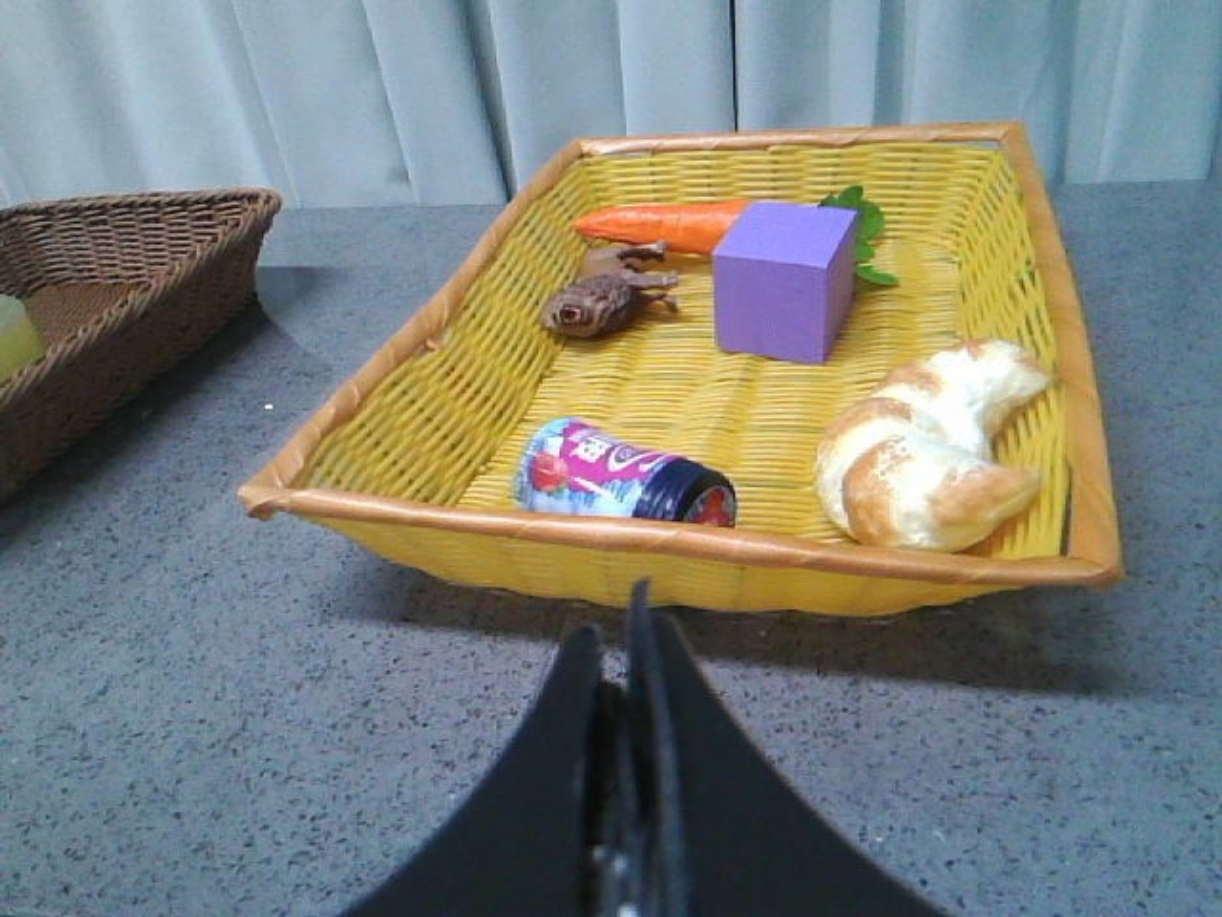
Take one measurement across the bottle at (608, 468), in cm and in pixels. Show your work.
Physical span ≈ 8.1 cm
Opposite edges: (521, 462), (728, 478)
Span in the image = sqrt((728 - 521)^2 + (478 - 462)^2) = 208 px
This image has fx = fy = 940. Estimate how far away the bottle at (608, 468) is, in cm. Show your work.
Distance from the camera = focal length * physical span / span in the image = 940 * 8.1 / 208 = 36.6 cm
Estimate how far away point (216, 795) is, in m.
0.312
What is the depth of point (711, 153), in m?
0.597
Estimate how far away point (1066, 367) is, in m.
0.352
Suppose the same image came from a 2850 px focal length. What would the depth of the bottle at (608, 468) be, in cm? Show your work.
Distance from the camera = focal length * physical span / span in the image = 2850 * 8.1 / 208 = 111.0 cm
